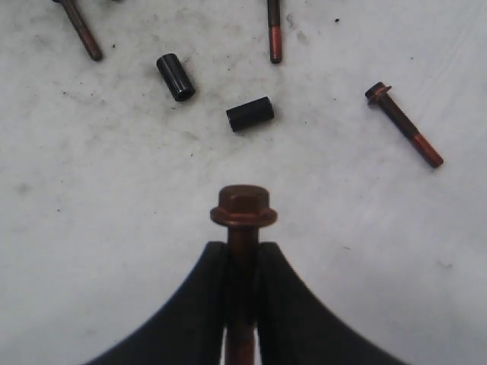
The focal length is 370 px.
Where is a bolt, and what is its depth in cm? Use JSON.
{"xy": [377, 95], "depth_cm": 27.4}
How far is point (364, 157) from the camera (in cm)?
28.2
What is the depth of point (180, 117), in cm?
29.8
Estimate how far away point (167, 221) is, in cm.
28.3
